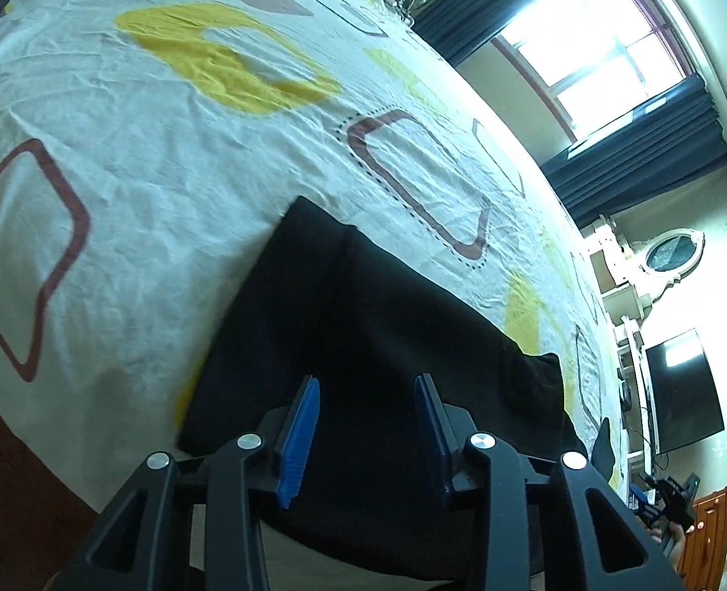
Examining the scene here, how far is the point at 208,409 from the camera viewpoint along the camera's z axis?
10.8 cm

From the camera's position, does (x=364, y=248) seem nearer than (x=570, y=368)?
Yes

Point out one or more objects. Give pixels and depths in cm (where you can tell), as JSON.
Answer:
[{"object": "dark TV screen", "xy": [684, 392]}, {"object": "white sheet", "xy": [140, 179], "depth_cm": 12.9}]

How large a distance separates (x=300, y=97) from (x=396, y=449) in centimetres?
30.9

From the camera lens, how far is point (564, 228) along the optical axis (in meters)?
1.06

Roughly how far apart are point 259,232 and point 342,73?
320 millimetres

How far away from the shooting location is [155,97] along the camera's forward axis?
14.9cm

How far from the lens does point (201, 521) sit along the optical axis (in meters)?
0.09

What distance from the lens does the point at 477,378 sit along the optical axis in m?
0.20

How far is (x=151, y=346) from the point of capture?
11.0cm

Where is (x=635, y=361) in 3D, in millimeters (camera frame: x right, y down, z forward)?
(1920, 452, 1547)

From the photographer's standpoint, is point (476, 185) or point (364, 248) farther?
point (476, 185)

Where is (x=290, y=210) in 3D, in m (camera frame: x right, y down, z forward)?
(-0.039, -0.045, 0.159)

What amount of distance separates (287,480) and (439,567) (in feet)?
0.53

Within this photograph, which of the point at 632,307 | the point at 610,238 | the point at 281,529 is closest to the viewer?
the point at 281,529

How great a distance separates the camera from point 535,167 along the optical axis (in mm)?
1262

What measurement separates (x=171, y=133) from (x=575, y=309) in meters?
0.83

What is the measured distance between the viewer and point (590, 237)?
256.8 centimetres
